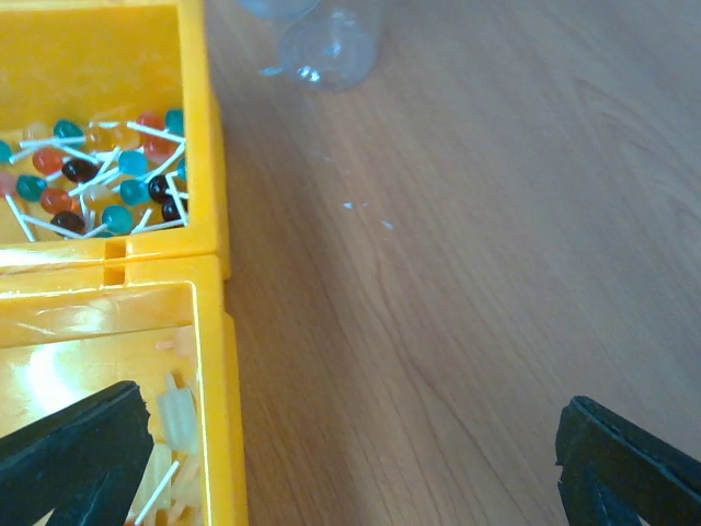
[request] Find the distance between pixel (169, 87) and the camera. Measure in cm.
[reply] Looks like 22.4 cm.
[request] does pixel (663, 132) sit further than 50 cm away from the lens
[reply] Nope
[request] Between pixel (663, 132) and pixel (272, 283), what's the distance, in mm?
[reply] Estimated: 264 mm.
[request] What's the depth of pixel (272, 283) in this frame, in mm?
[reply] Around 227 mm.
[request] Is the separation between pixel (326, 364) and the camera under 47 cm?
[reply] Yep
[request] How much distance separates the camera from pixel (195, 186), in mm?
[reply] The camera is 156 mm from pixel (195, 186).
